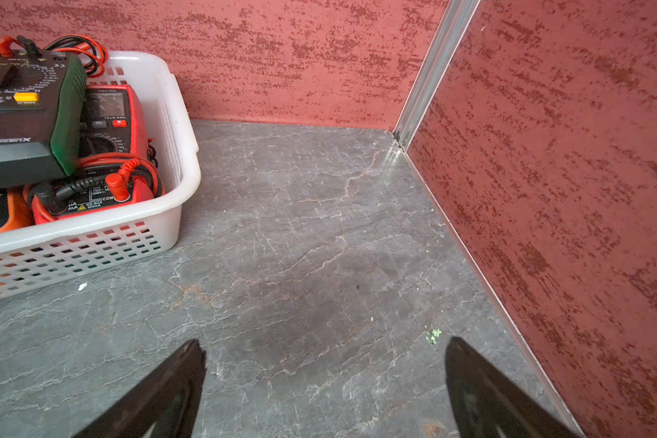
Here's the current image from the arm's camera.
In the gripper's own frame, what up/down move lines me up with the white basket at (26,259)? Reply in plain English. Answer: The gripper's vertical error to the white basket at (26,259), expressed in its own frame, is 2.3 cm down.
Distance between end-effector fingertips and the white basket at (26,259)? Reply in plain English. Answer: The white basket lies roughly 23.6 cm from the fingertips.
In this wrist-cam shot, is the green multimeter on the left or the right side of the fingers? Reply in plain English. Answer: The green multimeter lies to the gripper's left.
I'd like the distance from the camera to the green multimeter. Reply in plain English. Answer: As far as I can tell, the green multimeter is 20.0 cm from the camera.
